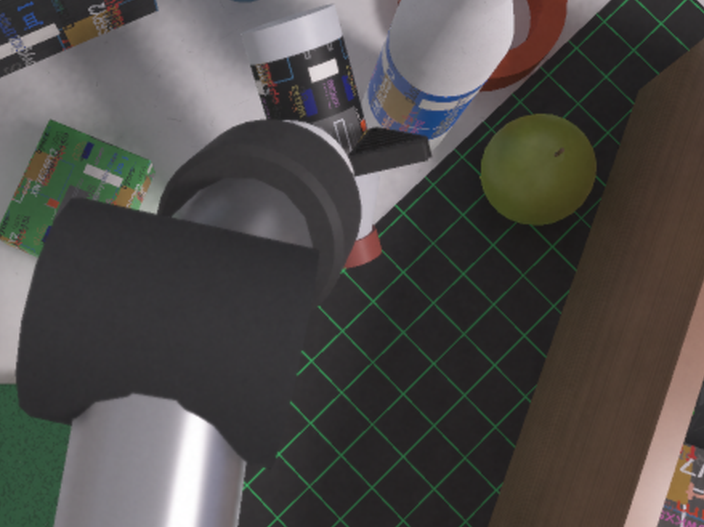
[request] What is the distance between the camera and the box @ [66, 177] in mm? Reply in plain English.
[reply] Depth: 495 millimetres.
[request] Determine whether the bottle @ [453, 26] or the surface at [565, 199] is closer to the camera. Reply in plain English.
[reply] That's the bottle @ [453, 26].
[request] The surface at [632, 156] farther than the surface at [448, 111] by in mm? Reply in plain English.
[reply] Roughly 73 millimetres.
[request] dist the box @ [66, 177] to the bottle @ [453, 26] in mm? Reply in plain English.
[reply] Just about 253 millimetres.
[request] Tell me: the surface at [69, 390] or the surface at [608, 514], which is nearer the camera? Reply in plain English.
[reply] The surface at [69, 390].
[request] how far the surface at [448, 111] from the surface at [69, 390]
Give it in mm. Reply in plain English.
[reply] It comes to 312 millimetres.
